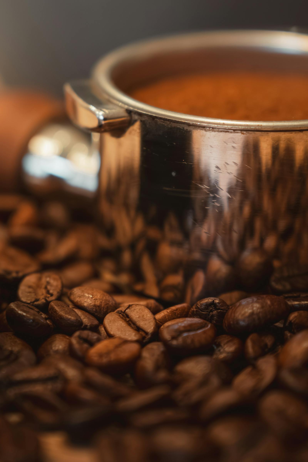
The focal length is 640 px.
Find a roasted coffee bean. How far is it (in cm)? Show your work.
Position in the image: (255, 313)
Opposite edges: (223, 324), (287, 303)
Span in the image = √((287 − 223)² + (324 − 303)²) = 67 px
True span ≈ 1.2 cm
Distance = focal length × true span / span in the image = 640 × 1.2 / 67 = 11.5 cm
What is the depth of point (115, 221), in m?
0.140
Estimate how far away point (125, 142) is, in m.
0.129
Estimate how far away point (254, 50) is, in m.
0.161
